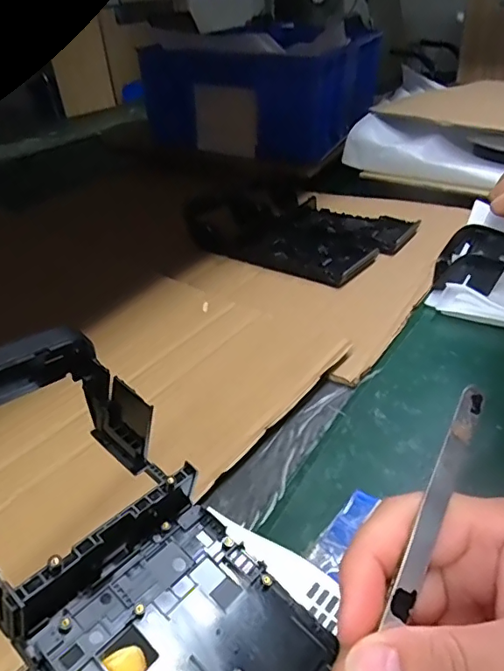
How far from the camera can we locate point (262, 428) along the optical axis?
33.2cm

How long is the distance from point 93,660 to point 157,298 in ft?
1.207

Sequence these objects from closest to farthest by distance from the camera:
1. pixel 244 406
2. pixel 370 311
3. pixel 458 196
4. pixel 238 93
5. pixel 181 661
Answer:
pixel 181 661 < pixel 244 406 < pixel 370 311 < pixel 458 196 < pixel 238 93

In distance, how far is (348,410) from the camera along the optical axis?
1.187 feet

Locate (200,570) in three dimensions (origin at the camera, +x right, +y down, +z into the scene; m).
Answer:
(-0.018, 0.084, 0.183)

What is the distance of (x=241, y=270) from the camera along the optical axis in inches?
21.07

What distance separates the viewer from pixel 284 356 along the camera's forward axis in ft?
1.292

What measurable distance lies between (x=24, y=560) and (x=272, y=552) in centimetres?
12.3

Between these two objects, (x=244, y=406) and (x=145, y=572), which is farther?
(x=244, y=406)

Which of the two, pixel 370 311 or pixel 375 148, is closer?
pixel 370 311

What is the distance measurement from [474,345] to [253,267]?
0.229m

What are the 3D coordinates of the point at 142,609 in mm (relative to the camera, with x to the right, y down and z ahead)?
(-36, 90, 167)

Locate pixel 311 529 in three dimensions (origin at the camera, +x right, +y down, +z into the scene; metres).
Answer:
(0.033, 0.109, 0.286)

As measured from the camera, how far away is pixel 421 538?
154 millimetres

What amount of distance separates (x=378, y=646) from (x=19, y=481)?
253 mm

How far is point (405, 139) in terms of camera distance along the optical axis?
0.697 m

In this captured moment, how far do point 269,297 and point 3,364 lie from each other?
31.8 cm

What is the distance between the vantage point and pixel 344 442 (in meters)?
0.336

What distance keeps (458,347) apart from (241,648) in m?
0.321

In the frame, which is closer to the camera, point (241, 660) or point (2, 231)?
point (241, 660)

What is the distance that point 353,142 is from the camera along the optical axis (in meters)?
0.702

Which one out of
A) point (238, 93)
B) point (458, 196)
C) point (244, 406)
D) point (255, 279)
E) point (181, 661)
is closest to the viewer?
point (181, 661)

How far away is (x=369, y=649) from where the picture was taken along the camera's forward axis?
0.444 feet
